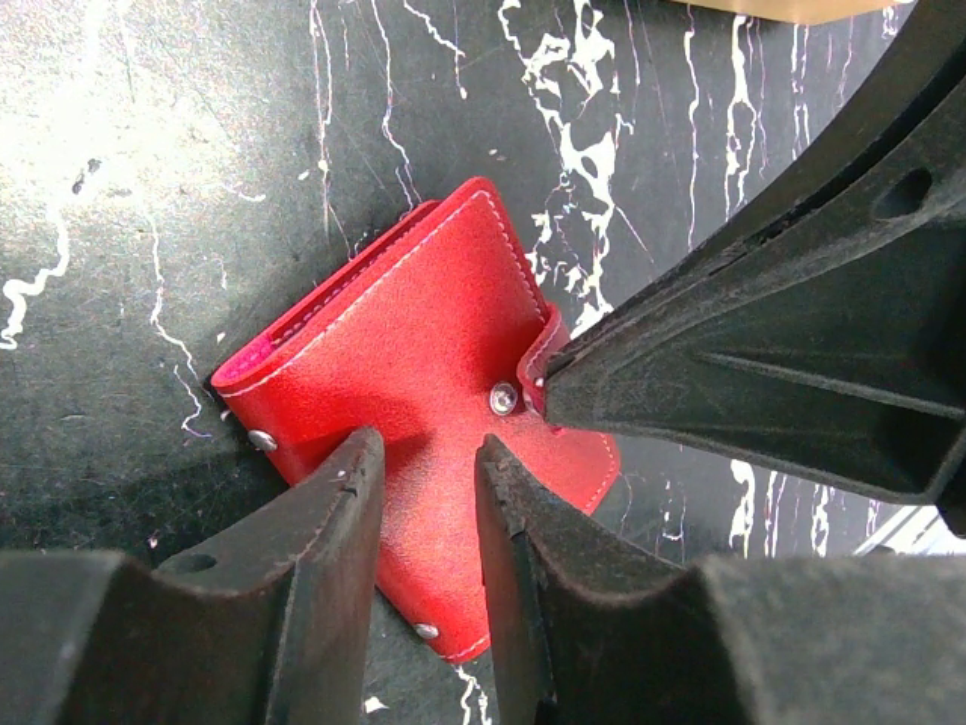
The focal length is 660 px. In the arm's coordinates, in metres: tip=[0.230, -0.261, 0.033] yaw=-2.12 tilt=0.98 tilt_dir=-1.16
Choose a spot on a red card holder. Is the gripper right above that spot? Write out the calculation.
Red card holder: at (426, 325)
Where the gripper would land: (406, 440)
Gap right in the picture ≈ 0.004 m
Gap up in the picture ≈ 0.027 m
Picture right, in the arm's axes = (cos(yaw), sin(yaw)) = (cos(-2.12), sin(-2.12)) = (-0.522, -0.853)
Picture up, in the arm's axes = (-sin(yaw), cos(yaw)) = (0.853, -0.522)
Move = gap right * picture right + gap up * picture up = 0.004 * (-0.522, -0.853) + 0.027 * (0.853, -0.522) = (0.021, -0.018) m
Target = tip + move = (0.230, -0.261) + (0.021, -0.018) = (0.251, -0.279) m
Length of the move = sqrt(0.021^2 + (-0.018)^2) = 0.028 m
Lined up (within 0.02 m)? 0.028 >= 0.02, so no
